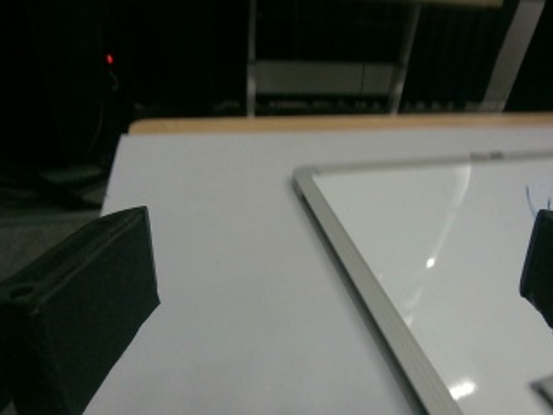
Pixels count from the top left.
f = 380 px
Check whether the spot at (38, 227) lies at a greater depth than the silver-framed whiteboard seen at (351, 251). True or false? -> true
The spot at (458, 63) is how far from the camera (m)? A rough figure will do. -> 1.9
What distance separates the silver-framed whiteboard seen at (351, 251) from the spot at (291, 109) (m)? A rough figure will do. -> 1.7
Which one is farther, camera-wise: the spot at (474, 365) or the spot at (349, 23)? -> spot at (349, 23)
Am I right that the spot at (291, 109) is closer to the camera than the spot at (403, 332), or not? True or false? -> false
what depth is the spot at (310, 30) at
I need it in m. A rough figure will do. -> 1.7
